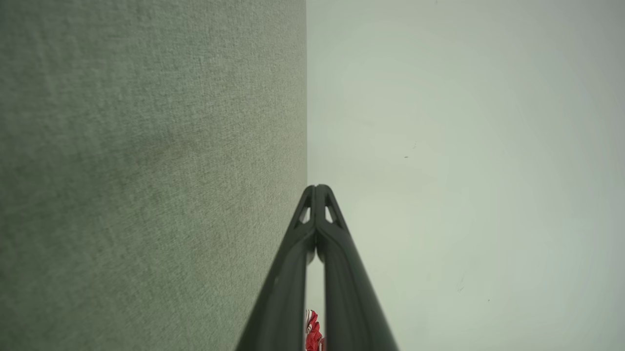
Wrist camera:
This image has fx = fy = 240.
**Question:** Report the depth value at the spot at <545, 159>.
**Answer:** Roughly 42.9 cm.

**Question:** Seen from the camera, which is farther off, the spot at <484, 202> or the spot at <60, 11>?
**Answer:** The spot at <484, 202> is the more distant one.

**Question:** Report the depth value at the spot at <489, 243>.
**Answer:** Roughly 47.7 cm.

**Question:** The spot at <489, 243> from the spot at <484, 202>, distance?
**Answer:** The distance is about 9.3 cm.

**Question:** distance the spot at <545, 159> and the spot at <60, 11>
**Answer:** The distance is about 64.3 cm.

